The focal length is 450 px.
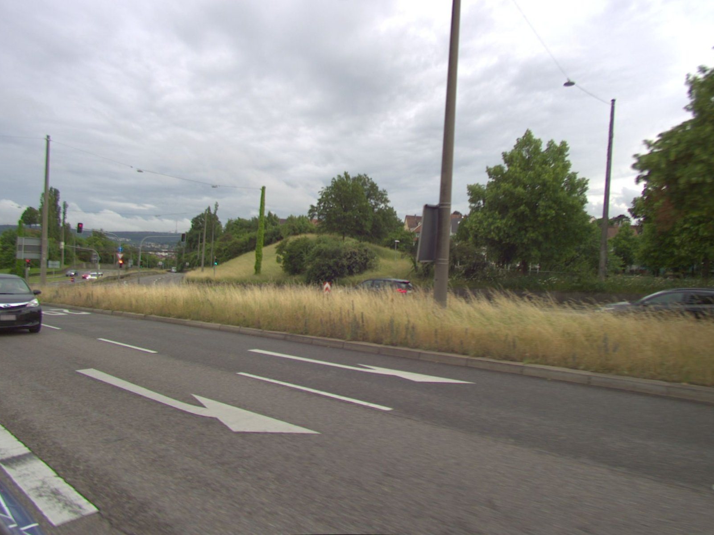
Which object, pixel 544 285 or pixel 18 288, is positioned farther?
pixel 544 285

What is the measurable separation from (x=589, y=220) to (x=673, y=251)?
494 centimetres

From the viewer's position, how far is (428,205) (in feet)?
41.2

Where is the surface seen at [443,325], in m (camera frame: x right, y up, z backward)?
(1.91, -1.26, -9.93)

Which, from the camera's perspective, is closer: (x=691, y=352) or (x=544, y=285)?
(x=691, y=352)

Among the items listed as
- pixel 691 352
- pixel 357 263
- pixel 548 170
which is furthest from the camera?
pixel 357 263

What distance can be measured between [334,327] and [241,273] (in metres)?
46.5

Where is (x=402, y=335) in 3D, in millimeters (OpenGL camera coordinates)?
(993, -1430, -9754)

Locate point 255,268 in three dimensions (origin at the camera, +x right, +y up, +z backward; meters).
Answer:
(-11.86, -0.11, -51.43)

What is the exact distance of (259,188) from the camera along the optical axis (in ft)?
167

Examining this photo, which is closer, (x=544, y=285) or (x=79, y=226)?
(x=544, y=285)

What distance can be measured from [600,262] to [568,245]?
5937mm

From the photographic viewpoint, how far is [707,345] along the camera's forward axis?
700cm

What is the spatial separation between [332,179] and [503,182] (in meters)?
35.4

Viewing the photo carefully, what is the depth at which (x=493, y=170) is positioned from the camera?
31.5 metres

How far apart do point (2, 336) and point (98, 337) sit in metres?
2.29

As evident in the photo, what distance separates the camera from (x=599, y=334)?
28.2ft

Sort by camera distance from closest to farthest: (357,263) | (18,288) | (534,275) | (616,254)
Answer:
(18,288) < (534,275) < (616,254) < (357,263)

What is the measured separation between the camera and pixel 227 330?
1280cm

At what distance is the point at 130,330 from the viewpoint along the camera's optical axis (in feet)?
40.3

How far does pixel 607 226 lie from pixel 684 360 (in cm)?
2436

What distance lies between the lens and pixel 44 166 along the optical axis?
32.9 metres

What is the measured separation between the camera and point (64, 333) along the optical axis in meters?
11.6
